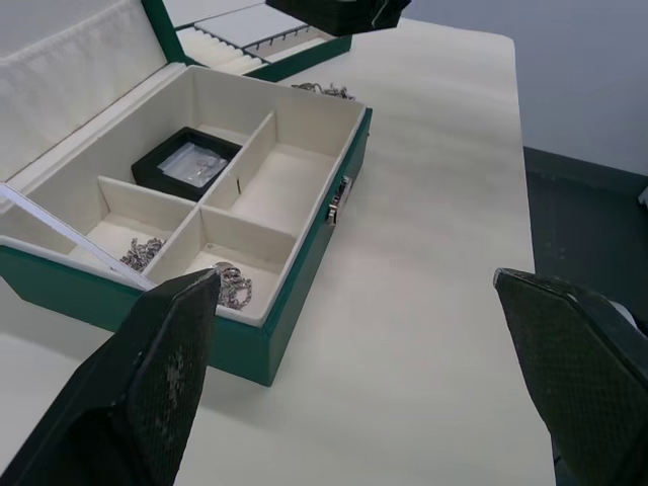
Point (x=155, y=56) and the tray at (x=264, y=43): how much farther off is the second one? (in centimeters) Leave out the unit.
17.5

How far from the camera would you say point (x=462, y=206) is? (in centimeters) Leave out the unit.
34.4

Guess how far point (x=351, y=103) is from the lens. (in centimeters) Leave out the unit.
32.2

